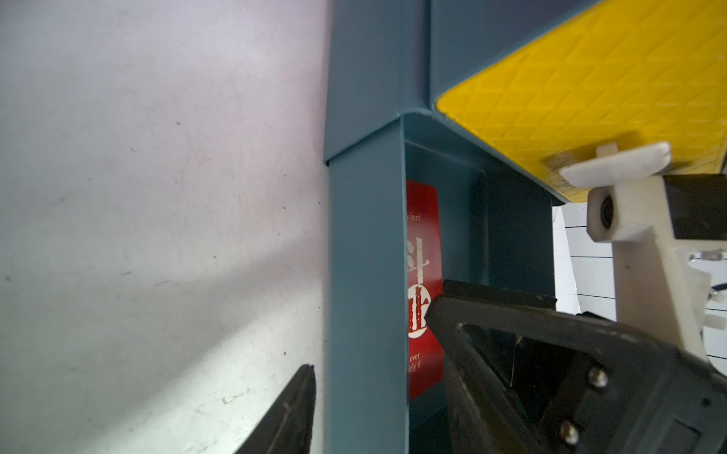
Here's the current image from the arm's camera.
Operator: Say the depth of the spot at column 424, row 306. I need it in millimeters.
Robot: Somewhere near 181 millimeters.
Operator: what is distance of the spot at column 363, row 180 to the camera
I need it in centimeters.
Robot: Maybe 11.1 centimeters.
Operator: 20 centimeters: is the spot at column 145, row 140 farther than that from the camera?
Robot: No.
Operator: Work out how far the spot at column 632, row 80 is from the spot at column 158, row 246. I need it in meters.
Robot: My estimate is 0.160 meters.
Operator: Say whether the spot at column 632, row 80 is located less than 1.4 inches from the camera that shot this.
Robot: No.
